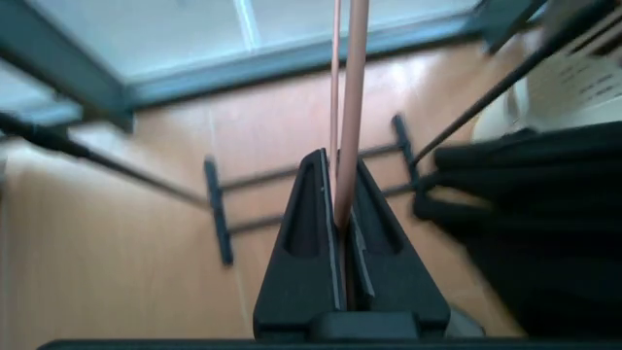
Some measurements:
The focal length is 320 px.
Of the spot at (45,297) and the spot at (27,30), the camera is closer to the spot at (27,30).
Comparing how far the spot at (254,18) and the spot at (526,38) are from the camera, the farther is the spot at (526,38).
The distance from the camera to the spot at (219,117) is 1.297 m.
